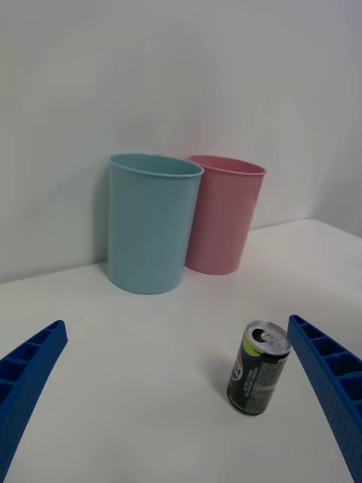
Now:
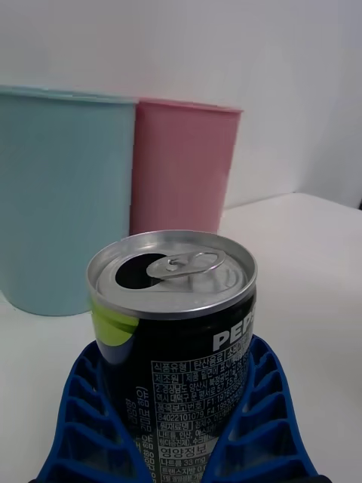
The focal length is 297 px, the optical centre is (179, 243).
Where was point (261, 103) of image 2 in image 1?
[281, 151]
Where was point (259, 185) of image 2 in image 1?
[277, 211]
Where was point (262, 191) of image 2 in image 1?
[279, 216]
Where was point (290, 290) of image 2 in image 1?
[291, 291]
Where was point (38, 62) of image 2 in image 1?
[142, 138]
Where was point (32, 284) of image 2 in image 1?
[134, 271]
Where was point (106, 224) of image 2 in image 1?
[180, 239]
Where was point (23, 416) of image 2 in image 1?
[138, 338]
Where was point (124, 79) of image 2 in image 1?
[188, 143]
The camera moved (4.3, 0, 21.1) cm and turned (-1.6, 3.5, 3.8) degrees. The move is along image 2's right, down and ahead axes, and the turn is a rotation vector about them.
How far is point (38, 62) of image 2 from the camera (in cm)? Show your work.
Same point in image 1: (142, 138)
Lens distortion: small
With the camera's turn undone = (142, 138) rotated by (1.6, -3.5, -3.8) degrees = (116, 131)
Shift in x = 116 - 38 = 78 px
Pixels from centre = 116 - 179 = -63 px
Depth = (focal length * move right - pixels from centre * move ahead) / shift = (297 * 4.3 - (-63) * 21.1) / 78 = (1277.1 - (-1329.3)) / 78 = 2606.4 / 78 = 33.4 cm
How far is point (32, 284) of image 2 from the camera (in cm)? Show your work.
Same point in image 1: (134, 271)
Lens distortion: small
With the camera's turn undone = (134, 271) rotated by (1.6, -3.5, -3.8) degrees = (117, 266)
Shift in x = 117 - 32 = 85 px
Pixels from centre = 117 - 179 = -62 px
Depth = (focal length * move right - pixels from centre * move ahead) / shift = (297 * 4.3 - (-62) * 21.1) / 85 = (1277.1 - (-1308.2)) / 85 = 2585.3 / 85 = 30.4 cm
